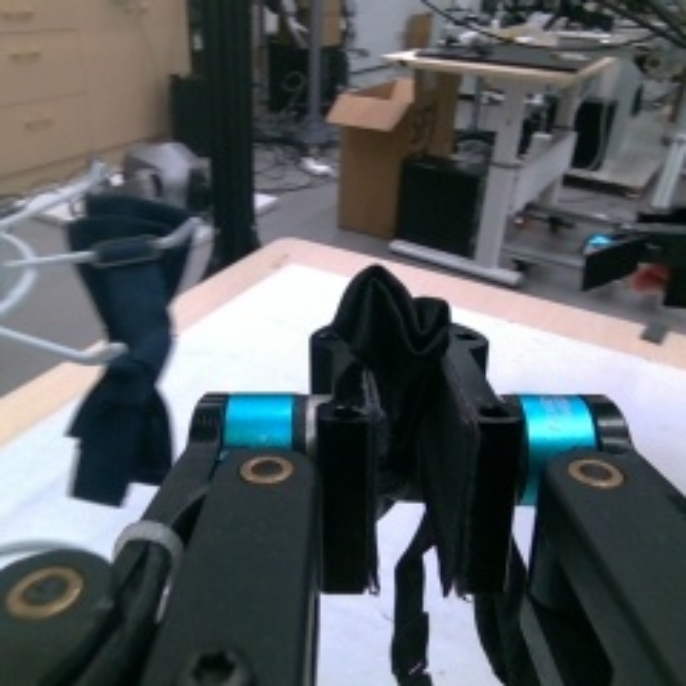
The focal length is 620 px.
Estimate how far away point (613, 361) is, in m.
0.557
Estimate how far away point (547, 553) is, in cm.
7.1
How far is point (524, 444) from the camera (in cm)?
8.1
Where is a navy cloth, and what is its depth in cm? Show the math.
Pixel: (132, 278)
Opposite edges: (108, 504), (131, 199)
Span in pixels = sqrt((131 - 108)**2 + (504 - 199)**2) = 306 px
Real span ~ 11.1 cm
Depth = focal length * real span / span in pixels = 620 * 11.1 / 306 = 22.5 cm
